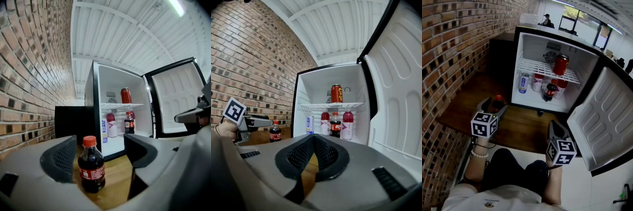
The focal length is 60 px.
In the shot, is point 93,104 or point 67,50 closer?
point 93,104

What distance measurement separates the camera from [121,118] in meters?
0.520

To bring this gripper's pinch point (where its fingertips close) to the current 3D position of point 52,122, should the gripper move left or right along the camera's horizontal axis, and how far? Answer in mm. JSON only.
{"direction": "left", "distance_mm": 628}

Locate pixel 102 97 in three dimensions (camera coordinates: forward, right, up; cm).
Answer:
(48.5, -2.4, 6.7)

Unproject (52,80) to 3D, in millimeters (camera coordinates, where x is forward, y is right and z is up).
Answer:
(525, -594, 285)

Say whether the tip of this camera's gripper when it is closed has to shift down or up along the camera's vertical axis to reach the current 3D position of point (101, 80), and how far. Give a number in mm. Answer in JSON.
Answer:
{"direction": "up", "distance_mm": 222}

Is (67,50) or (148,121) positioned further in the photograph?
(67,50)

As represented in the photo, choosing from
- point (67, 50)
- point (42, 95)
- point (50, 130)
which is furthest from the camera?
point (67, 50)

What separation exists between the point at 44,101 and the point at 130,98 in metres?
0.728

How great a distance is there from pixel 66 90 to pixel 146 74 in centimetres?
141.2

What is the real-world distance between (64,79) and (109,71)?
1075mm

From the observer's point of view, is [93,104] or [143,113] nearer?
[93,104]

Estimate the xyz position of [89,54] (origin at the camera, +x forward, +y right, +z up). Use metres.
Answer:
(1.556, -0.453, 1.598)

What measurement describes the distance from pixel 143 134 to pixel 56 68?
1140mm

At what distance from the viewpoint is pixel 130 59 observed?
6.077ft

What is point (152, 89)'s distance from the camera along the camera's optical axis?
37.3 centimetres

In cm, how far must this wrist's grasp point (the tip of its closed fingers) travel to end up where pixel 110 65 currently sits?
35.0

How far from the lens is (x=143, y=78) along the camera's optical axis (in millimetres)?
435

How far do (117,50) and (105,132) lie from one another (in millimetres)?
2172

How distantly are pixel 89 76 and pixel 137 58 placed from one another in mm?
2459

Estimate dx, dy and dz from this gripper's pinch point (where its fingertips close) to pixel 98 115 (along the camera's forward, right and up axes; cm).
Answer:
(11.8, -1.9, 1.5)

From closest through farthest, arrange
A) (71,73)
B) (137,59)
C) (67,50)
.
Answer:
(67,50) < (71,73) < (137,59)

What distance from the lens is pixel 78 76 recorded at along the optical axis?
2537 millimetres

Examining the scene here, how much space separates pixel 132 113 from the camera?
17.89 inches

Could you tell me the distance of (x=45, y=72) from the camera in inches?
14.41

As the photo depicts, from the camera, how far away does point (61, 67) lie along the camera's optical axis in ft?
2.361

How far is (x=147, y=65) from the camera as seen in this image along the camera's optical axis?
2.091 meters
